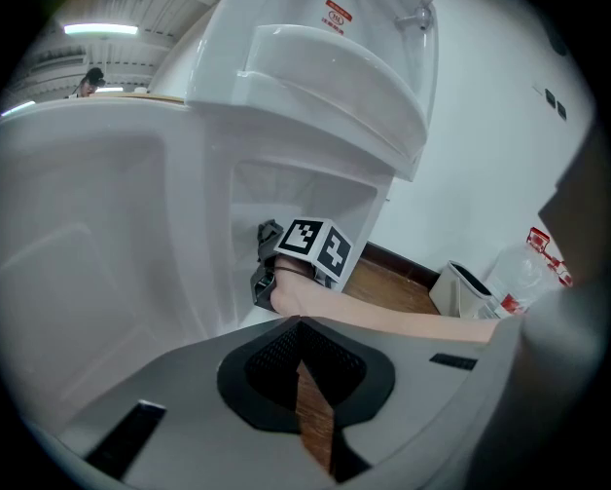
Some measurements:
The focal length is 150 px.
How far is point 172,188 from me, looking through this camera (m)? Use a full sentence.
The estimated depth of point 172,188 from the camera is 0.070 m.
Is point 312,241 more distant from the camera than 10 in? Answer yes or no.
No
